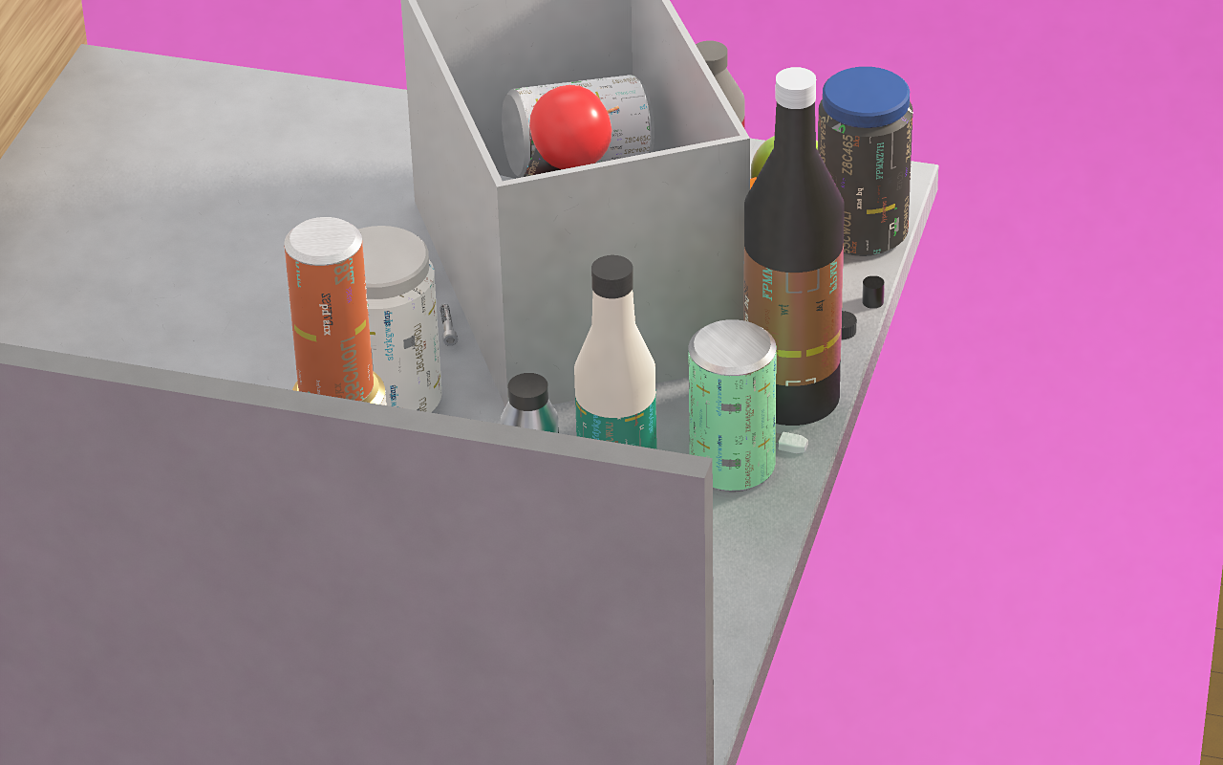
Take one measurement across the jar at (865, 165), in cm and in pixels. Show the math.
True size ≈ 15.8 cm
Edges: (865, 66), (865, 255)
Size in the image = 255 - 66 = 189 px
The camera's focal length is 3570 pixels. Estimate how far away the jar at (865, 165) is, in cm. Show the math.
Depth = focal length × true size / size in the image = 3570 × 15.8 / 189 = 298.4 cm
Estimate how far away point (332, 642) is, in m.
2.40
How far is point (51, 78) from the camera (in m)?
3.19
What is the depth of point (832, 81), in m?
2.91
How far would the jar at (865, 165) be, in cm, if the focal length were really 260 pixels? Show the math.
Depth = focal length × true size / size in the image = 260 × 15.8 / 189 = 21.7 cm
